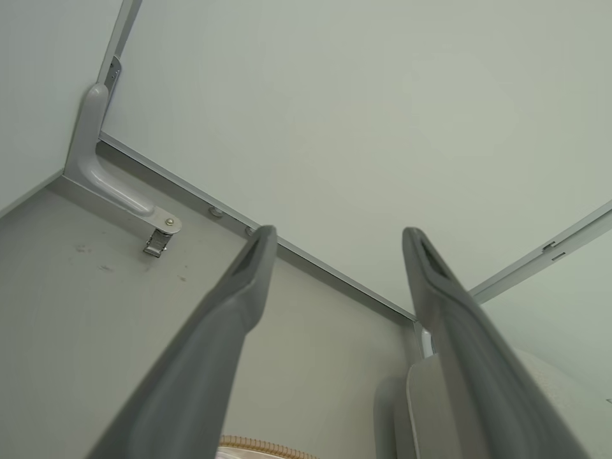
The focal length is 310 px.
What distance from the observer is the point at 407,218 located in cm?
69.4

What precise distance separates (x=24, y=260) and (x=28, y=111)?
0.836ft

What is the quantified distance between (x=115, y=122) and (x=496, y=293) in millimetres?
995

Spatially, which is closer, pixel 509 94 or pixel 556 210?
pixel 509 94

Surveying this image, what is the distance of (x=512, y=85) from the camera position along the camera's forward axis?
19.45 inches

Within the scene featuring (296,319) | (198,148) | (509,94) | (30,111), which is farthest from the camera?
(296,319)

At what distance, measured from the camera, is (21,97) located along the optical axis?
33.5 centimetres

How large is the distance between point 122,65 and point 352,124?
0.417 meters

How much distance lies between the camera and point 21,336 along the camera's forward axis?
0.436m

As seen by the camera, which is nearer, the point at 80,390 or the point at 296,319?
the point at 80,390

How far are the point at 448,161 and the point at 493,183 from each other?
117 millimetres

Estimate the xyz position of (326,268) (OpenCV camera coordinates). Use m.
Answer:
(0.055, 0.100, 0.813)

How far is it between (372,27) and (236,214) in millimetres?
470

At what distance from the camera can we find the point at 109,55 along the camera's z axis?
1.425 feet

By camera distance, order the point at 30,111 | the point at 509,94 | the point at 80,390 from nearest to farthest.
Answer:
1. the point at 30,111
2. the point at 80,390
3. the point at 509,94

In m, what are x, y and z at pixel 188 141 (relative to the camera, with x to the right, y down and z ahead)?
(-0.232, -0.174, 0.625)

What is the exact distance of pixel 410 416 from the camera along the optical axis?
0.610m

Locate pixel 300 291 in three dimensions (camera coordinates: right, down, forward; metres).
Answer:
(-0.012, 0.160, 0.808)

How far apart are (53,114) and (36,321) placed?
0.290 metres

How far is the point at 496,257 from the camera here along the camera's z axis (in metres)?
0.741

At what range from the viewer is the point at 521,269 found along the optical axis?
76.6cm

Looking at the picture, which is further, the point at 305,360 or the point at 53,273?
the point at 305,360

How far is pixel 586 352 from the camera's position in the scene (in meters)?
0.946
